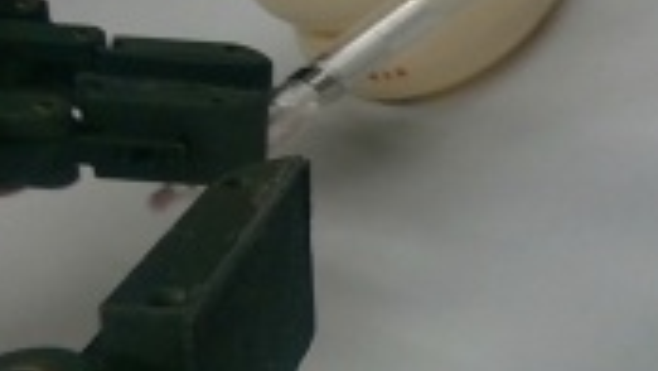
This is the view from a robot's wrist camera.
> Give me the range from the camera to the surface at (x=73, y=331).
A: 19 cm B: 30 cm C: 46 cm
B
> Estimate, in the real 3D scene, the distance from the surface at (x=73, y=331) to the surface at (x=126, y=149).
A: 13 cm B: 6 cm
A
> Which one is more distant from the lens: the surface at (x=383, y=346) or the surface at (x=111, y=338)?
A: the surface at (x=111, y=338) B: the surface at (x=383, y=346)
B
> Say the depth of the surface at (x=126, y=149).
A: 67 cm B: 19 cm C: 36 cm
B
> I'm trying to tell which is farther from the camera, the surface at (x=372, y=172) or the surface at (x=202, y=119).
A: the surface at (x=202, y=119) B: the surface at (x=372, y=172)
B
